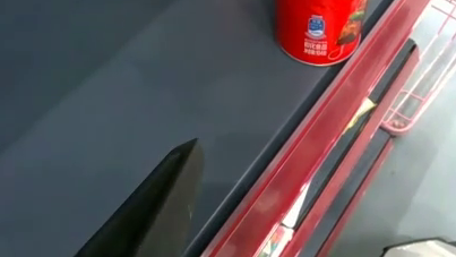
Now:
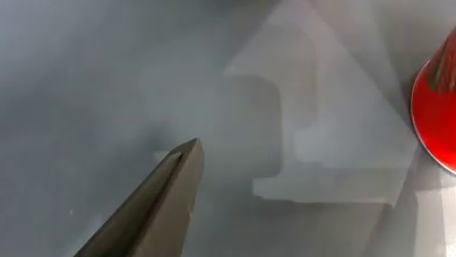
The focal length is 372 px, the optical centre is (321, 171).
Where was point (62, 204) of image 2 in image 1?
[67, 76]
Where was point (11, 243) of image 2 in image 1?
[34, 96]
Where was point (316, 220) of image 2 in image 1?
[222, 83]
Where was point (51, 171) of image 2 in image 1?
[62, 60]
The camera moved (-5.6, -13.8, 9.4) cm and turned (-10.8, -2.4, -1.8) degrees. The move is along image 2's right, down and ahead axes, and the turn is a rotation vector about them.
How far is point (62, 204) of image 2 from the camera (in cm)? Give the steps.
Same point in image 1: (67, 76)
Lens distortion: small
With the camera's turn undone = (67, 76) rotated by (10.8, 2.4, 1.8) degrees = (77, -8)
Parallax in y = -8 - 204 = -212 px
Pixels from centre = -8 - 171 = -179 px
Depth = (focal length × move down - pixels from centre × move ahead) / parallax = (372 × (-13.8) - (-179) × 9.4) / (-212) = (-5133.6 - (-1682.6)) / (-212) = -3451 / (-212) = 16.3 cm
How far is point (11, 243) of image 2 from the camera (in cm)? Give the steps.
Same point in image 1: (34, 96)
Lens distortion: small
With the camera's turn undone = (34, 96) rotated by (10.8, 2.4, 1.8) degrees = (46, 14)
Parallax in y = 14 - 243 = -229 px
Pixels from centre = 14 - 171 = -157 px
Depth = (focal length × move down - pixels from centre × move ahead) / parallax = (372 × (-13.8) - (-157) × 9.4) / (-229) = (-5133.6 - (-1475.8)) / (-229) = -3657.8 / (-229) = 16.0 cm
